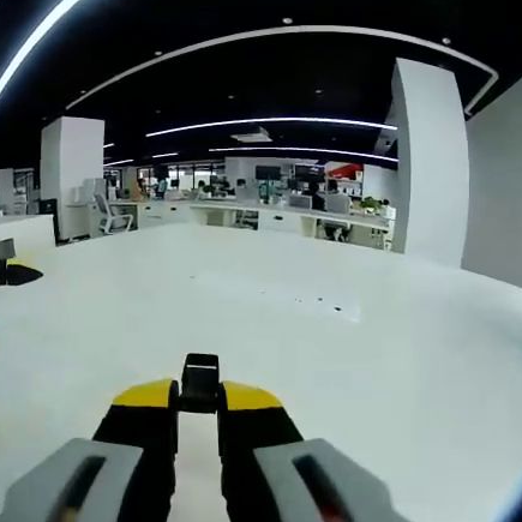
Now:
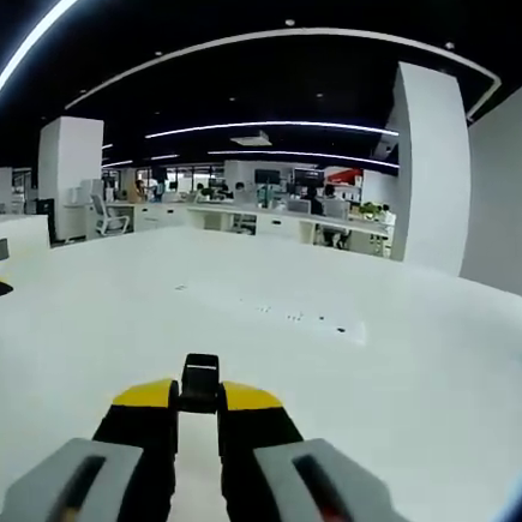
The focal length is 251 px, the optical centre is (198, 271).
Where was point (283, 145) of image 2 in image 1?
[284, 142]
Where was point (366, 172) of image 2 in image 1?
[366, 166]
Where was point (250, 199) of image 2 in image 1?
[251, 195]
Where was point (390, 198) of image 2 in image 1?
[390, 192]
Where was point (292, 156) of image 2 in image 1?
[292, 152]
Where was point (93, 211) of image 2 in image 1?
[96, 210]
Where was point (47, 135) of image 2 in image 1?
[48, 135]
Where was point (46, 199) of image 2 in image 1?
[48, 199]
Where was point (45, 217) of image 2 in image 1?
[50, 217]
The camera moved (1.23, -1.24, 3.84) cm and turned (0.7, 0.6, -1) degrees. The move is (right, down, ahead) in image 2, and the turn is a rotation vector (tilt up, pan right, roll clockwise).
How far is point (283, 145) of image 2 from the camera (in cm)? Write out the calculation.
In image 1: (284, 142)
Lens distortion: too large to triangulate
Depth ≈ 482.0 cm
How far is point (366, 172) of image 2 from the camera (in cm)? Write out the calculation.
In image 1: (366, 166)
Lens distortion: too large to triangulate
Depth ≈ 422.0 cm
